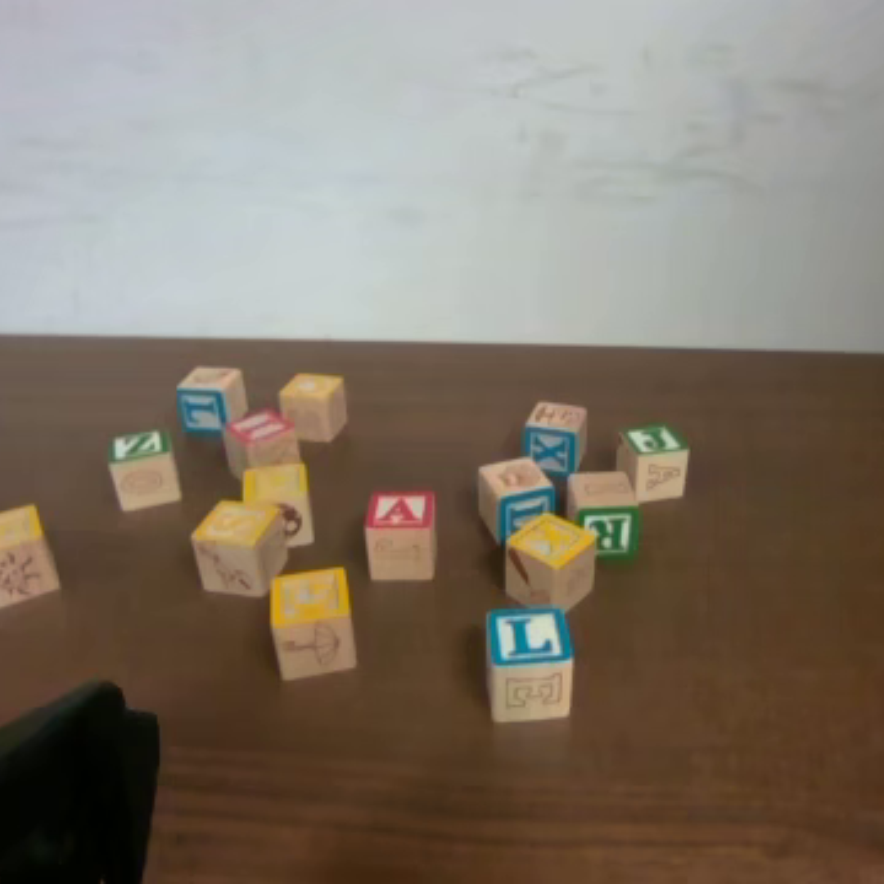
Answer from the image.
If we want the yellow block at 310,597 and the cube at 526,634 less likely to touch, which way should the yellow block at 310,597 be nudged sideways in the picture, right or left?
left
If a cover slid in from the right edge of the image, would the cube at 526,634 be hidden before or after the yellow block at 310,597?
before
